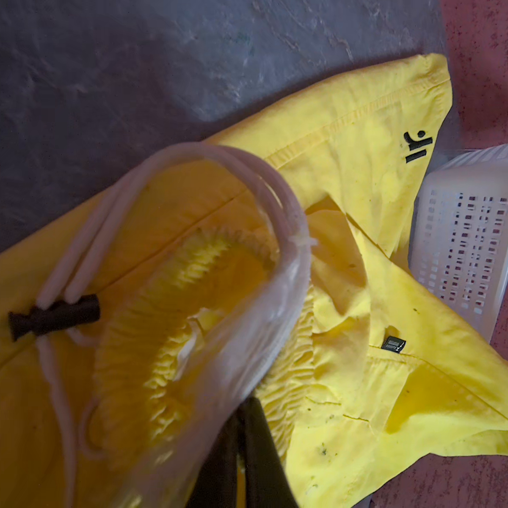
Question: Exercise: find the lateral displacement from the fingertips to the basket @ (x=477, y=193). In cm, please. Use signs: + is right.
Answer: 26.8

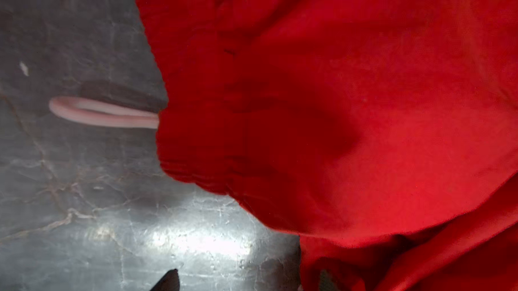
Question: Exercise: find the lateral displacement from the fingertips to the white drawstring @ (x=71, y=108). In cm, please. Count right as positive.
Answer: -9.3

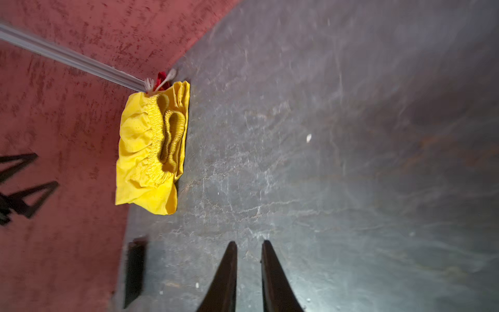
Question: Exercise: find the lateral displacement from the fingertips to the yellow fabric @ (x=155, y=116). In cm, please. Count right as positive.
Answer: -21.3

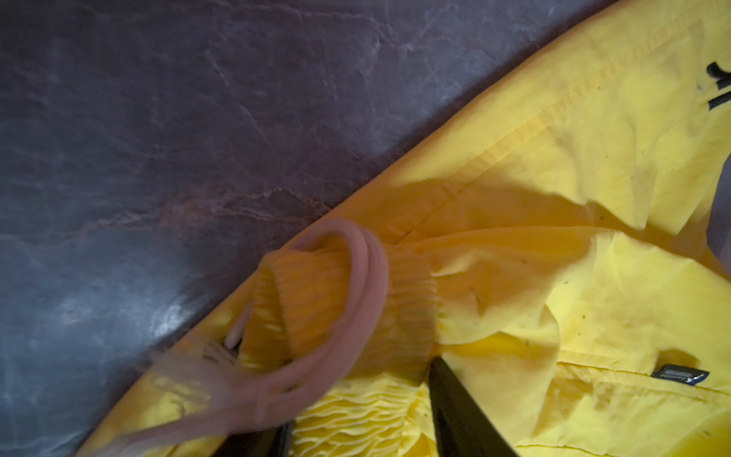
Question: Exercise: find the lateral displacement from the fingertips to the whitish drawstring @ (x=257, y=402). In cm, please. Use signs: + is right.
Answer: -2.7

